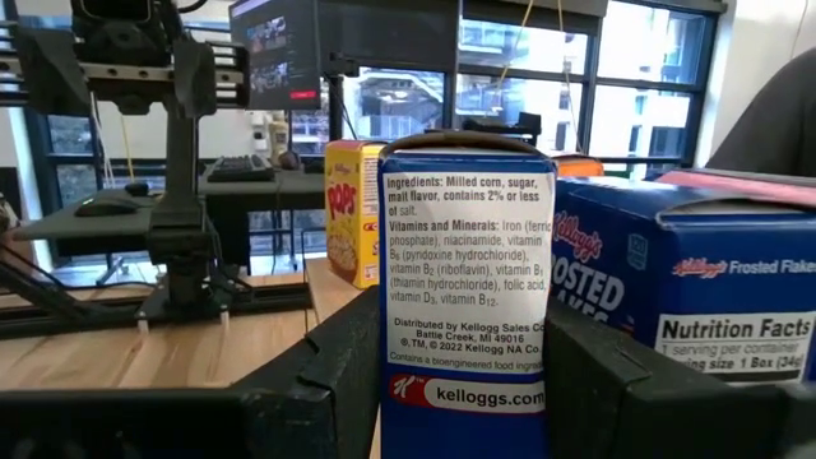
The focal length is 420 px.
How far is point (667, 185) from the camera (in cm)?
10.6
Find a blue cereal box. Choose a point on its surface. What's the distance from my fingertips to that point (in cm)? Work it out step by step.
Where the fingertips would meet: at (456, 299), depth ≈ 10.9 cm
Blue cereal box: at (466, 300), depth ≈ 8.6 cm
Ahead = object depth - fingertip depth = 8.6 - 10.9 = -2.3 cm
Right of the fingertips ≈ 0.0 cm
Down from the fingertips ≈ -0.4 cm
Total distance = √(ahead² + right² + down²) = √((-2.3)² + 0.0² + (-0.4)²) = 2.3 cm
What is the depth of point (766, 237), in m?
0.086
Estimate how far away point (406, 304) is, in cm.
8.8
